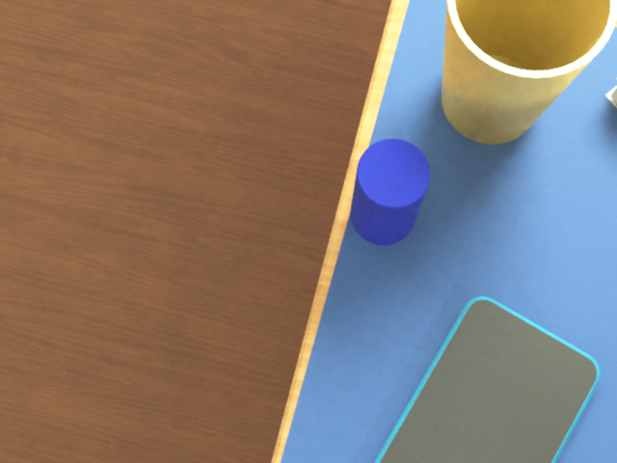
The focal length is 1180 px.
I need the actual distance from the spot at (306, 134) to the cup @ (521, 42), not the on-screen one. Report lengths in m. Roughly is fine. About 0.8m
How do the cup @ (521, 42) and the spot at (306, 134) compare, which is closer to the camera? The cup @ (521, 42)
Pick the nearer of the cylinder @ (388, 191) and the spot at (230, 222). The cylinder @ (388, 191)
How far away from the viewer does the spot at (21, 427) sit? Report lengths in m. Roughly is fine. About 1.3m
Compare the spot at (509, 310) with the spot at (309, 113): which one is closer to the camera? The spot at (509, 310)
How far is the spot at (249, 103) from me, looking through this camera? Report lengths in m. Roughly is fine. About 1.4m
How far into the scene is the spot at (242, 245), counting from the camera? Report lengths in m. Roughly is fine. About 1.3m
